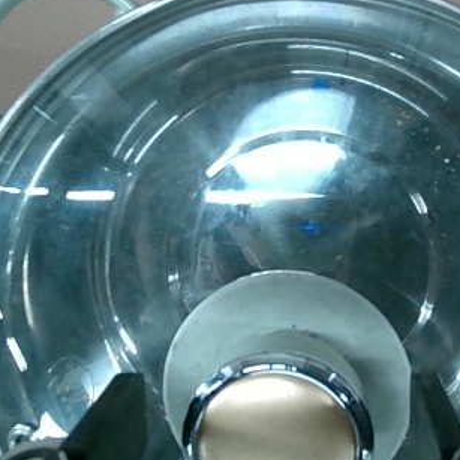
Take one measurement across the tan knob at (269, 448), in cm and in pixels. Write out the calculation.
Real span ≈ 3.9 cm
Endpoints: (195, 448), (358, 448)
Span in pixels = 358 − 195 = 163 px
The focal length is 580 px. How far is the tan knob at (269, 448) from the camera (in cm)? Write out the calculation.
Distance = focal length × real span / span in pixels = 580 × 3.9 / 163 = 13.9 cm
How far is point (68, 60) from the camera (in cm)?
19.0
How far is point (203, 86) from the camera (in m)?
0.216
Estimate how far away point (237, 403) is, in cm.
13.6
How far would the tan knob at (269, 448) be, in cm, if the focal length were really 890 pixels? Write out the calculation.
Distance = focal length × real span / span in pixels = 890 × 3.9 / 163 = 21.3 cm
